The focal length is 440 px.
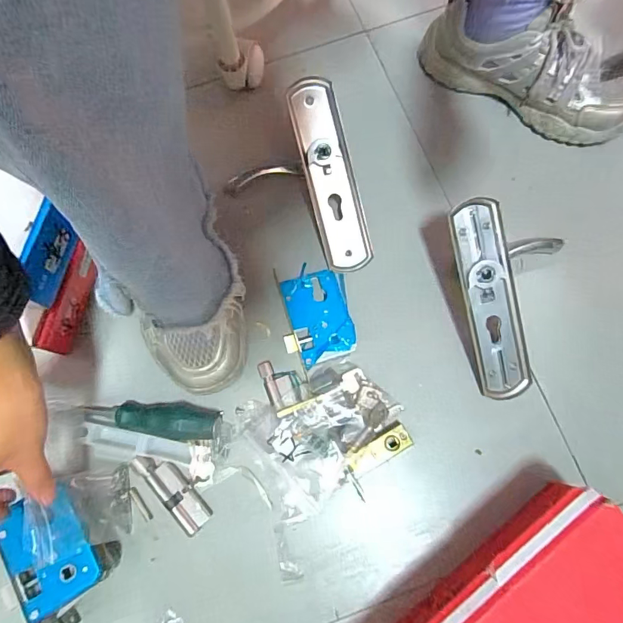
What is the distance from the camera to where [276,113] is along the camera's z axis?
0.535 metres

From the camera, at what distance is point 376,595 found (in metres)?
0.395

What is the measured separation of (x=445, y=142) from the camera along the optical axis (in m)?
0.532

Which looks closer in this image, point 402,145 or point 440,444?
point 440,444

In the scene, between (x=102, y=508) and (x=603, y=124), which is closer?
(x=102, y=508)

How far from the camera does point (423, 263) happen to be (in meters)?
0.473

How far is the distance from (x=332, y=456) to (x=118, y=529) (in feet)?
0.702

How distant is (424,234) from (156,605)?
0.450 meters

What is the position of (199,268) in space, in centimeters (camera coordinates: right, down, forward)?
(-7.7, -2.9, 30.1)

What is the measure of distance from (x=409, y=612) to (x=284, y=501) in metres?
0.145

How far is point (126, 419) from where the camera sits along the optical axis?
1.351ft

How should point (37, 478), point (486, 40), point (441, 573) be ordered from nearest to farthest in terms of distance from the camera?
point (37, 478), point (441, 573), point (486, 40)

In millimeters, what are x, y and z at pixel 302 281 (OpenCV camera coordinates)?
(-10, -31, 456)

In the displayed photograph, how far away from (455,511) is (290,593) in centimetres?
17.0

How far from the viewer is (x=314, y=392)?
428mm

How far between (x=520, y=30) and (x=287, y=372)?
0.410 meters

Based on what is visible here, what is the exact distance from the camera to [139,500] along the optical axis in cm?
41.7

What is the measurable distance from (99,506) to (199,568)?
109 mm

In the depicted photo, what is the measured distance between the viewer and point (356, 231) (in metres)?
0.466

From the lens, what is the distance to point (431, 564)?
0.400 m

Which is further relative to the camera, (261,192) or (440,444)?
(261,192)

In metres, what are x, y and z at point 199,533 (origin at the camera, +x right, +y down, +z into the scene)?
(-0.107, 0.212, 0.417)

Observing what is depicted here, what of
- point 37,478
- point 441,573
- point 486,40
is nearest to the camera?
point 37,478
